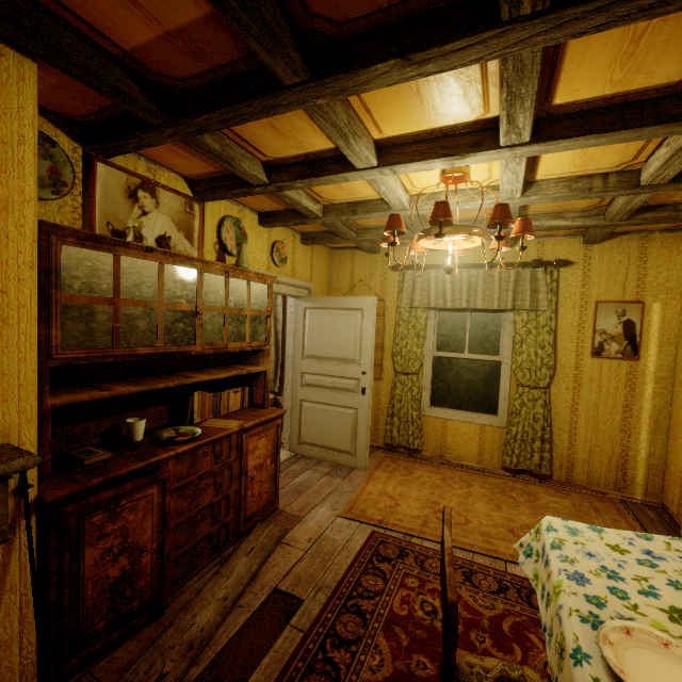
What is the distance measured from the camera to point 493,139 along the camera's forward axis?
1.89 m

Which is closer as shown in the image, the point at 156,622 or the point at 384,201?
the point at 156,622

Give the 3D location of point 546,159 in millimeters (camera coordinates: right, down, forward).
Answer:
(1338, -1185, 2225)

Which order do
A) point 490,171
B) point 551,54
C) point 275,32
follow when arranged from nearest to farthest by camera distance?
point 275,32 < point 551,54 < point 490,171

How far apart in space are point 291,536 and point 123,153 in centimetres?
306

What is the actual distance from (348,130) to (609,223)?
2.67 metres

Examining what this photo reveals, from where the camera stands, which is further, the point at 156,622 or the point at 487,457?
the point at 487,457

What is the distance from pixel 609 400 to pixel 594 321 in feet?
2.93

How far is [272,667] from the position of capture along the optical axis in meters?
1.77

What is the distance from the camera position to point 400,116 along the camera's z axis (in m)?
1.84

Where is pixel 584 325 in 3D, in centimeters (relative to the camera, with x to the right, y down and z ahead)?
(277, -18, 387)

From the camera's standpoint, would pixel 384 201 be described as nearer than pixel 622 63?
No

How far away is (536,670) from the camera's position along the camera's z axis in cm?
124

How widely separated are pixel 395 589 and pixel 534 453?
102 inches

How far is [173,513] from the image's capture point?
2150 mm

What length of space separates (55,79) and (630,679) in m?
3.16

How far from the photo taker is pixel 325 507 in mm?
3312

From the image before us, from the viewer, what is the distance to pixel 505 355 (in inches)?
166

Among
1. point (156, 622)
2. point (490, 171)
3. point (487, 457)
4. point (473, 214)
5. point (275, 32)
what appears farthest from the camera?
point (487, 457)

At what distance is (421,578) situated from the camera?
7.98ft

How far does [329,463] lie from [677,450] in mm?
3662

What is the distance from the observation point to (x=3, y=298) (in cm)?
139

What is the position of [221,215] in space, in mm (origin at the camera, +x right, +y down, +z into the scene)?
(-1110, -1160, 3158)
